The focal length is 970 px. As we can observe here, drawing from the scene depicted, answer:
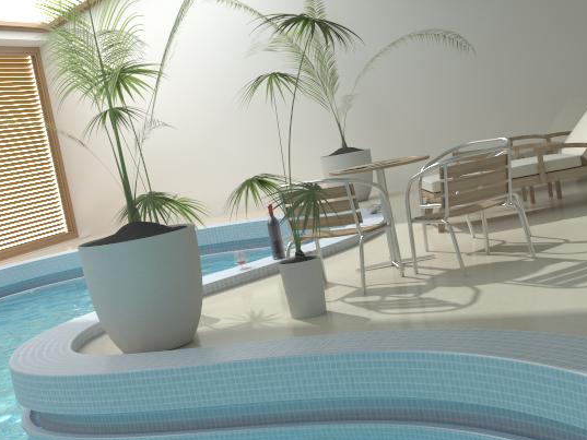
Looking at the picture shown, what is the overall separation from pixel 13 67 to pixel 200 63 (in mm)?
3001

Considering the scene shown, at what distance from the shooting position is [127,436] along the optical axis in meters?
4.65

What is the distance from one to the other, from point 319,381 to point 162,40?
10725mm

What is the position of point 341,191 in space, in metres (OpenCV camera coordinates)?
(0.29, -0.17, 5.97)

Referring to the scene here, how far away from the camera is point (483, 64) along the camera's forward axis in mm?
12742

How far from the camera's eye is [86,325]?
609 centimetres

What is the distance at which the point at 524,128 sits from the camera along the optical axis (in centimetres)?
1269

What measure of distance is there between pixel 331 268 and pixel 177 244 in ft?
7.43

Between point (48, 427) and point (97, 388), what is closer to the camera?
point (97, 388)

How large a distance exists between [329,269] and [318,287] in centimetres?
170

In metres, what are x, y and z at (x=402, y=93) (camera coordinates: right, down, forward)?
(1.47, -1.70, 13.16)

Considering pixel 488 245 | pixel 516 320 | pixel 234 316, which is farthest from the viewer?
pixel 488 245

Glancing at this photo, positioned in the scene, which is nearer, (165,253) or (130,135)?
(165,253)

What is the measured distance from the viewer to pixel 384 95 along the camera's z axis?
13.3 meters

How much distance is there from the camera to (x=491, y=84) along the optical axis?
12.8 meters

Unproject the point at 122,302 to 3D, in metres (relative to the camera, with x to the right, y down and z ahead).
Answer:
(-0.91, 0.44, 5.11)

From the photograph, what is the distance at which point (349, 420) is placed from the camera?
14.1 ft

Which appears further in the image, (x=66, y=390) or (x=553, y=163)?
(x=553, y=163)

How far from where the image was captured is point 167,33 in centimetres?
1420

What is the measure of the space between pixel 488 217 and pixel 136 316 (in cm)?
429

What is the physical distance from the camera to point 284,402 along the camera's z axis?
4.45 m

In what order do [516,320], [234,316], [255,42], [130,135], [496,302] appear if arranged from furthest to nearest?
[130,135] > [255,42] > [234,316] > [496,302] > [516,320]

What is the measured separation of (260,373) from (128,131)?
10.8 m
